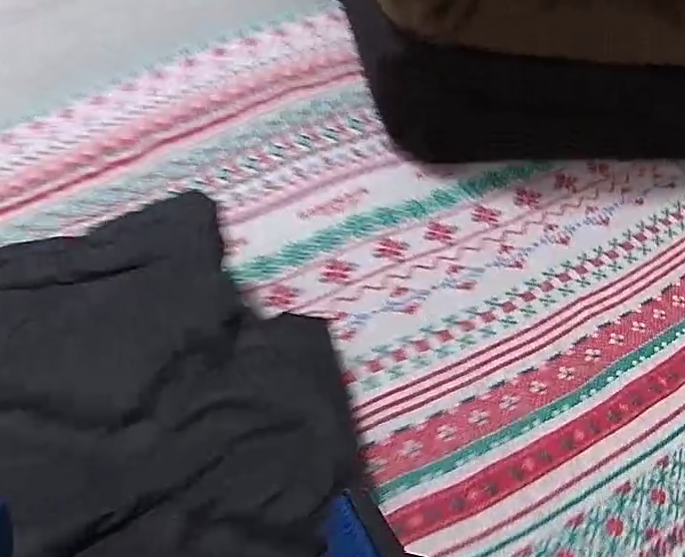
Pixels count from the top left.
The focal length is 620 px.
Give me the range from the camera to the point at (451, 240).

30.8 cm

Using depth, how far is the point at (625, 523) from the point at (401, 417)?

9.8 cm

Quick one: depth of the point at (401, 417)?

23.6 cm

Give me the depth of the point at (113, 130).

44.6 cm

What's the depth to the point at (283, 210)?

34.0 cm

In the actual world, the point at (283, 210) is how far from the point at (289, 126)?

9.5 cm

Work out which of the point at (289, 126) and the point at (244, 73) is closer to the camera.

The point at (289, 126)

